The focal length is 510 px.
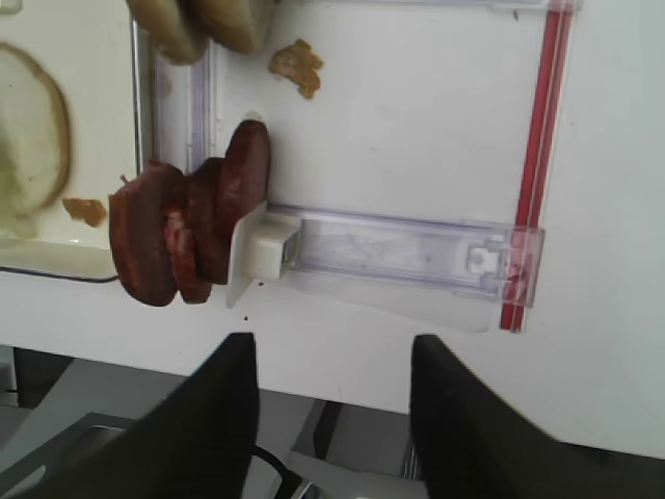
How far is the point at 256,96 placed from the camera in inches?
9.82

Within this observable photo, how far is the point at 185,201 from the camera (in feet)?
0.698

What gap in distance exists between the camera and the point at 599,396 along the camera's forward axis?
9.96 inches

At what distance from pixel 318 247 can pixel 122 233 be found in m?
0.098

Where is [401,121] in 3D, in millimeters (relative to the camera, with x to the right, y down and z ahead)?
(31, -53, 239)

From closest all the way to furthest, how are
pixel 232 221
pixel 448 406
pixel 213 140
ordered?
pixel 448 406 → pixel 232 221 → pixel 213 140

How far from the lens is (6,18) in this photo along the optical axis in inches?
10.28

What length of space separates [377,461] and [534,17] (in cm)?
56.4

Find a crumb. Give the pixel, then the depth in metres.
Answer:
(295, 64), 0.241 metres

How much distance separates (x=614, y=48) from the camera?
0.216 m

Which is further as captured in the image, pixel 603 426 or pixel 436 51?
pixel 603 426

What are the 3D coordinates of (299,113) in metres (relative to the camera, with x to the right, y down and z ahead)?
(-0.017, -0.058, 0.247)

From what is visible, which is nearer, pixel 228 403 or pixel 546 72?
pixel 228 403

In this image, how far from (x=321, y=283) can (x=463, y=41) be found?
13.5cm

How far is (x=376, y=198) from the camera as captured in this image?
0.250m

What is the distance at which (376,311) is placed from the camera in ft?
0.867

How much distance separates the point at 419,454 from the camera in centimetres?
11.0

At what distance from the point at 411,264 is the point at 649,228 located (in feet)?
0.352
